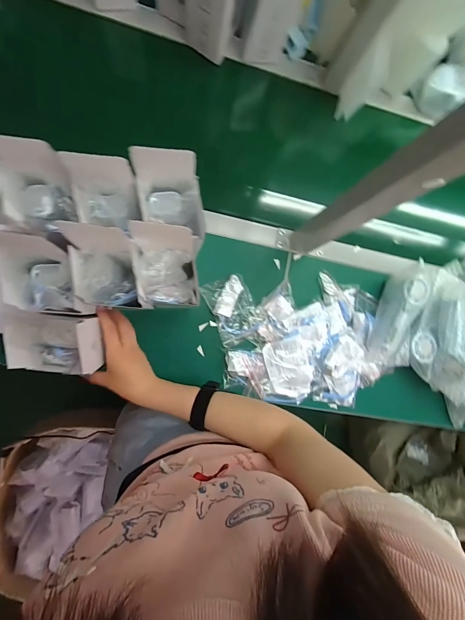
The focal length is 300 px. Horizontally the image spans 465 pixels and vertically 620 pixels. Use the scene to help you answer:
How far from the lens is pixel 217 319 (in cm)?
55.7

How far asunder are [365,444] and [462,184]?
43.44 inches

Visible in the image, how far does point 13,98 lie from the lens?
31.93 inches

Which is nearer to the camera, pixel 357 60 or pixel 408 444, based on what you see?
pixel 357 60

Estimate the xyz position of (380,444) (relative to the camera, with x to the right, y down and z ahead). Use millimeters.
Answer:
(547, 497, 1111)

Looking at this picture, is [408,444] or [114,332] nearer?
[114,332]

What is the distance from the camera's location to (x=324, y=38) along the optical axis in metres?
0.559

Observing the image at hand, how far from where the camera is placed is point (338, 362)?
1.876ft

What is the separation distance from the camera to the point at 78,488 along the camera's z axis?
0.853 metres

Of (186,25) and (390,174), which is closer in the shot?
(390,174)

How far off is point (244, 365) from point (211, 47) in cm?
58.0

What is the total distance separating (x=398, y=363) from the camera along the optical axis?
0.568 m

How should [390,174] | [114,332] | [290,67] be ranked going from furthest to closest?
[290,67], [114,332], [390,174]

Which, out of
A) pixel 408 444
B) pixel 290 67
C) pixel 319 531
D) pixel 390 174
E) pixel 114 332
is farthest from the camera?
pixel 408 444

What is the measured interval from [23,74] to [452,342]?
1205 millimetres

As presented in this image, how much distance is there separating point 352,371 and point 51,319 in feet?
1.673

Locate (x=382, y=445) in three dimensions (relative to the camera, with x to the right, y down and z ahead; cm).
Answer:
(55.1, 50.0, 110.5)

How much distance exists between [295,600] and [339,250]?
58.3 cm

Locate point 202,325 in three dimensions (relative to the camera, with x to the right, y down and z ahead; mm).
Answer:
(-57, 28, 566)

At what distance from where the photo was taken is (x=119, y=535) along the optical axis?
0.740 feet

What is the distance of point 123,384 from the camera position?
0.432m

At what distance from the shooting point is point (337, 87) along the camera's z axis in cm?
59.0

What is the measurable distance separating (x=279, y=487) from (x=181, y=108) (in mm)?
824
